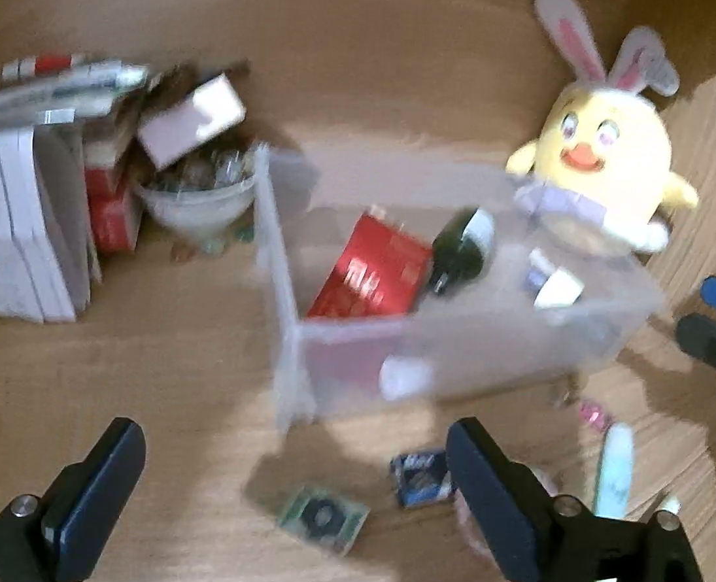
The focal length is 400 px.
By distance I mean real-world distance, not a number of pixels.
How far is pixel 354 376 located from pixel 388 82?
0.288 meters

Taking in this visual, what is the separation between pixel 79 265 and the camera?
0.711ft

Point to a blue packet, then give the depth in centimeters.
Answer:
(421,479), 18.0 centimeters

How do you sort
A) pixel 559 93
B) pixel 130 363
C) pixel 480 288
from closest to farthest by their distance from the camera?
pixel 130 363 → pixel 480 288 → pixel 559 93

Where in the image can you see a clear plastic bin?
(493,341)

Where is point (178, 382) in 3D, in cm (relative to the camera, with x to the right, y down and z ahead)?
(-9.9, 5.0, 20.3)

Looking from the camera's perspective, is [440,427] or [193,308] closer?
[440,427]

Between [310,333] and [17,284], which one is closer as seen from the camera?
[310,333]

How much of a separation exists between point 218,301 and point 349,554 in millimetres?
176

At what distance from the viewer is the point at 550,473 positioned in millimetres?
197

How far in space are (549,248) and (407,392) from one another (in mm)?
223

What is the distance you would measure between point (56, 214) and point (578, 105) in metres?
0.439

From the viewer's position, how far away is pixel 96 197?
0.223 metres

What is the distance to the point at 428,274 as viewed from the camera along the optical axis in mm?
278

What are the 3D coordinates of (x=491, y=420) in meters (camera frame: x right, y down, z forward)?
(0.081, 0.074, 0.220)

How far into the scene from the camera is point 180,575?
0.128 m

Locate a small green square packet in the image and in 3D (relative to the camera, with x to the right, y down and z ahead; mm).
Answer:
[323, 521], at (-12, 98, 151)

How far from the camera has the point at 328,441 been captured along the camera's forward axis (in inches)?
7.65

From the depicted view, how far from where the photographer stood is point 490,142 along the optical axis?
416 mm

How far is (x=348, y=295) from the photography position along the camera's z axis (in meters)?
0.250
